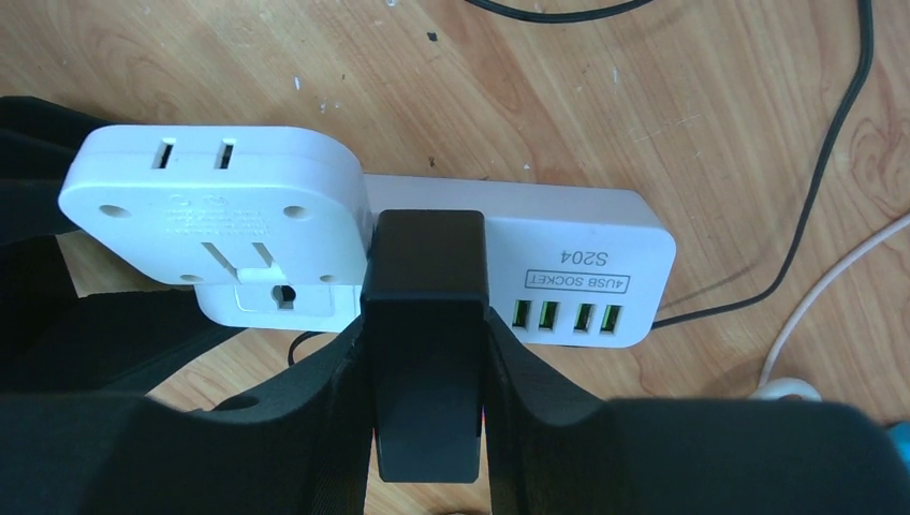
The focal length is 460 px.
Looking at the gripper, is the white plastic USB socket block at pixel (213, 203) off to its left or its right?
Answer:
left
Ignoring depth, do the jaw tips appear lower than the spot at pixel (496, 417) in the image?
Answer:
no
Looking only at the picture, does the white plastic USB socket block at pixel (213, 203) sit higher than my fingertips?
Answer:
yes
